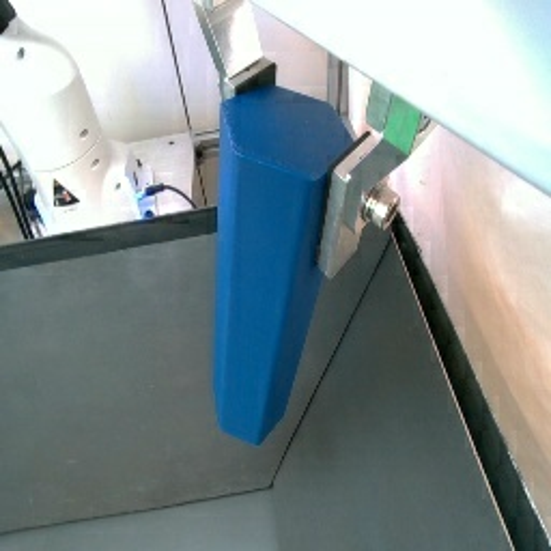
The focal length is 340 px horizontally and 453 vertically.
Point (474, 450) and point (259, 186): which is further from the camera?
point (474, 450)
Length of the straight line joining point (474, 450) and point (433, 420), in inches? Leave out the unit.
1.2
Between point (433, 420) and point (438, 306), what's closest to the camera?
point (433, 420)
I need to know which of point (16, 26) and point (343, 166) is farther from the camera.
point (16, 26)
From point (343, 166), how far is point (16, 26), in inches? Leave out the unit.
18.7
